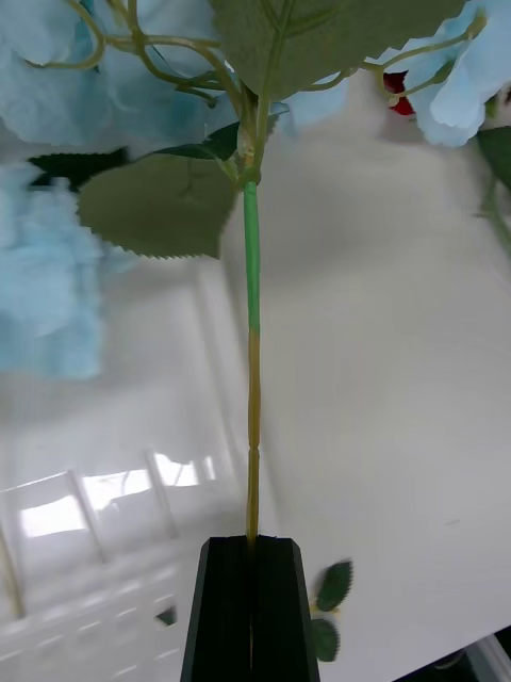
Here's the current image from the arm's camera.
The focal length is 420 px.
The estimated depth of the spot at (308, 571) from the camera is 34.0 centimetres.
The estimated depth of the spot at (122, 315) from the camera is 25.5 centimetres.
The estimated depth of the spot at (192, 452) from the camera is 28.7 centimetres.
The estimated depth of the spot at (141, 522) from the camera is 28.4 centimetres.
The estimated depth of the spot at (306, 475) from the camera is 31.9 centimetres.
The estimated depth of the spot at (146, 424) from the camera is 27.4 centimetres.
